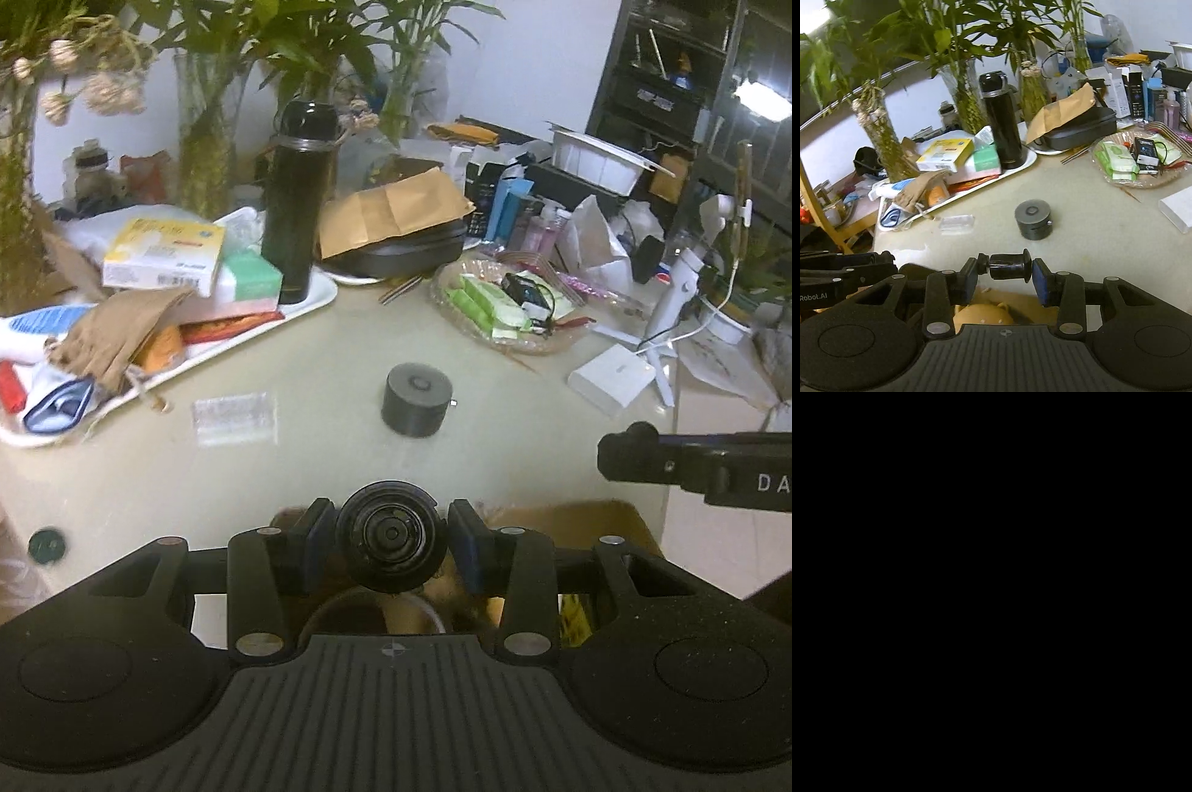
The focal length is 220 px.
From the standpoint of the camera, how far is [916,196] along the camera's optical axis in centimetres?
45.4

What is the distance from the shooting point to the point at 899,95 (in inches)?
38.24

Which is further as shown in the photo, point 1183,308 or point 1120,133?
point 1120,133

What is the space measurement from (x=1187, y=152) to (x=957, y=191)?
22.62 inches

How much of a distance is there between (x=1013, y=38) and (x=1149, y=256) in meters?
0.649

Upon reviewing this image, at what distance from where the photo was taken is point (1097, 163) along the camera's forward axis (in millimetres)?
451

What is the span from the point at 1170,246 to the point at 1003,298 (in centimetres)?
26.2

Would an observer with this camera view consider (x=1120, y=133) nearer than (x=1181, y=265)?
No

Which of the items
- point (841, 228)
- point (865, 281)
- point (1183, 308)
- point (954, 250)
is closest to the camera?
point (865, 281)

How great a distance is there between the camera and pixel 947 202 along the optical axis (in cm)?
48.7

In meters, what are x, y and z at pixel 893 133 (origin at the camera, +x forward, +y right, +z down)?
(0.575, -0.290, -0.179)

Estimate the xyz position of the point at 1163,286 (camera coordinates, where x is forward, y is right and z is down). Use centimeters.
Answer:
(22.1, 22.3, 11.7)

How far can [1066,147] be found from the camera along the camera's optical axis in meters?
0.530

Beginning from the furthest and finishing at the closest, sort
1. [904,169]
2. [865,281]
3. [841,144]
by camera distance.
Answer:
[841,144] > [904,169] > [865,281]

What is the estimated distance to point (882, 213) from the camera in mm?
528

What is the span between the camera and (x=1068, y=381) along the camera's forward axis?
3.5cm

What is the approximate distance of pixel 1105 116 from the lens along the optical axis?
0.498 meters

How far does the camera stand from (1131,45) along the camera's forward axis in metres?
1.013

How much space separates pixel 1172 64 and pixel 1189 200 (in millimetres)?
681

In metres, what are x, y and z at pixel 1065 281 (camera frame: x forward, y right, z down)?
(0.086, 0.029, 0.035)

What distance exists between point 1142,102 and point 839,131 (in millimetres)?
1310

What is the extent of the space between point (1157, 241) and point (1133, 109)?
1.699 ft
